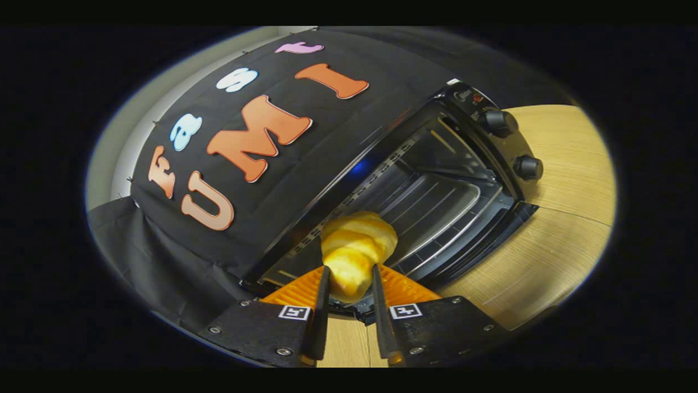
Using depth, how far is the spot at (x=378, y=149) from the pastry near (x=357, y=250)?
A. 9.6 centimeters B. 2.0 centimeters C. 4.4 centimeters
A
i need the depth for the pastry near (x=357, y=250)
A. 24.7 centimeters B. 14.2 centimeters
B
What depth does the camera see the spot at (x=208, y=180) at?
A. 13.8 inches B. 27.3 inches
B
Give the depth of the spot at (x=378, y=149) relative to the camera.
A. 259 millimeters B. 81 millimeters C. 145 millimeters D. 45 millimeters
C
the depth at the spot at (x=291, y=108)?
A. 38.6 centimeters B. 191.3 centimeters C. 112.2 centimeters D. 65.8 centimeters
D
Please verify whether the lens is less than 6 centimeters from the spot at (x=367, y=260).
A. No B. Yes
A
